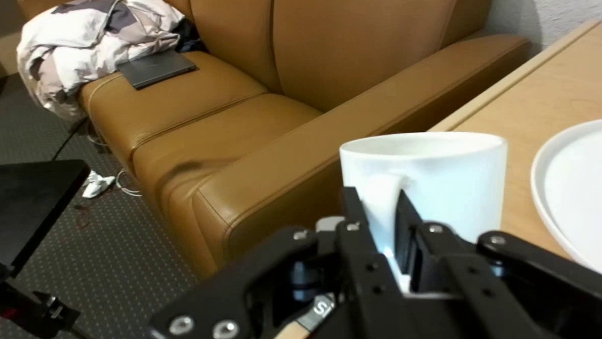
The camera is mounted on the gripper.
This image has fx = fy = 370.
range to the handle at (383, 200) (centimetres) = 15.2
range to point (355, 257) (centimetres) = 10.2
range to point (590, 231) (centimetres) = 32.4
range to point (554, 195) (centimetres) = 35.9
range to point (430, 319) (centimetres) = 8.7
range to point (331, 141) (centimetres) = 53.0
